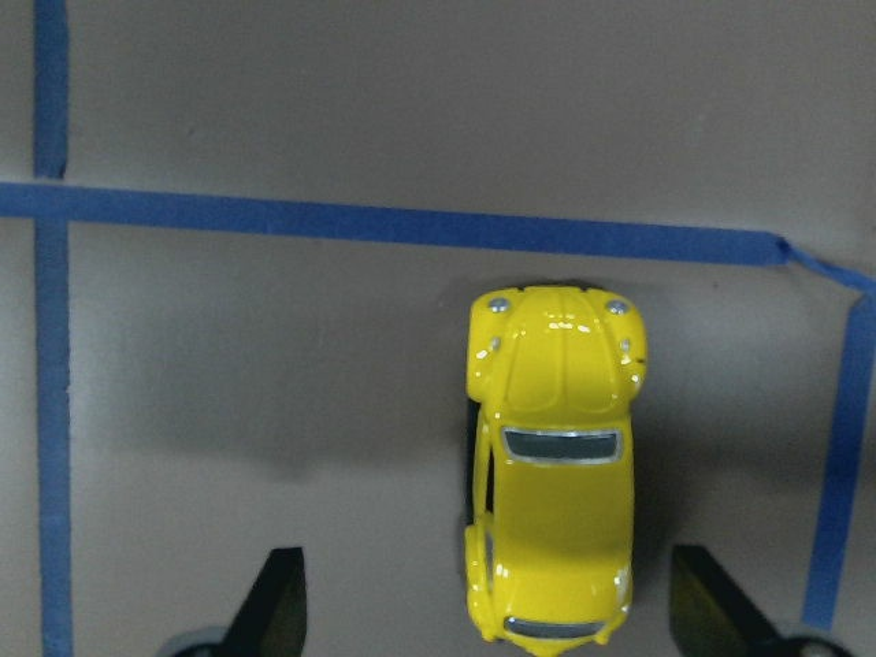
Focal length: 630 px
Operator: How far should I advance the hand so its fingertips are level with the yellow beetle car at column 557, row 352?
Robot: The yellow beetle car at column 557, row 352: 1.0 centimetres.
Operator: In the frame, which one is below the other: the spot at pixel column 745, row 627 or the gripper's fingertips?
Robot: In the frame, the spot at pixel column 745, row 627 is below the gripper's fingertips.
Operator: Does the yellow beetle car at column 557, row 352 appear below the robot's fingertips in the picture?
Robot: No.
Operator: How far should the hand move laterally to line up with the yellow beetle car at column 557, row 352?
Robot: It's 1.8 centimetres to the right.
